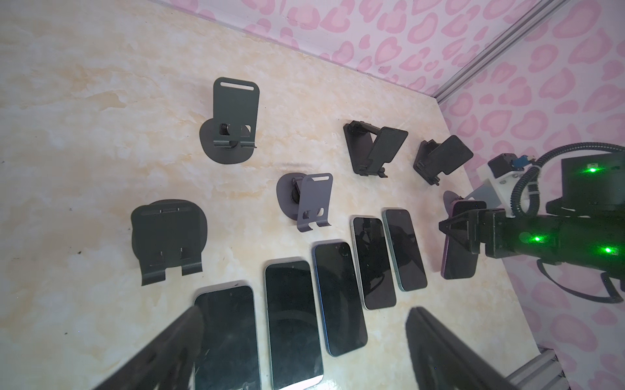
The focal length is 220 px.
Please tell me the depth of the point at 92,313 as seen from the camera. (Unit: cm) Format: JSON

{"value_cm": 22.5}

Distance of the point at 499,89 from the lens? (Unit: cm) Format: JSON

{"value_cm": 63.1}

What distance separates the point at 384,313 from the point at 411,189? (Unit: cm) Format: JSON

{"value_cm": 27.5}

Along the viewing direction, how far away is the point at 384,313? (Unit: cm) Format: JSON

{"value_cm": 36.7}

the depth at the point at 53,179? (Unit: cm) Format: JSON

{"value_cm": 24.9}

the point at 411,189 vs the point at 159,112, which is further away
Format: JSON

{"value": "point at 411,189"}

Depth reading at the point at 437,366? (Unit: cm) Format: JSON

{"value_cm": 7.7}

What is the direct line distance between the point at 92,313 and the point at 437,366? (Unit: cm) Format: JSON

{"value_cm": 30.9}

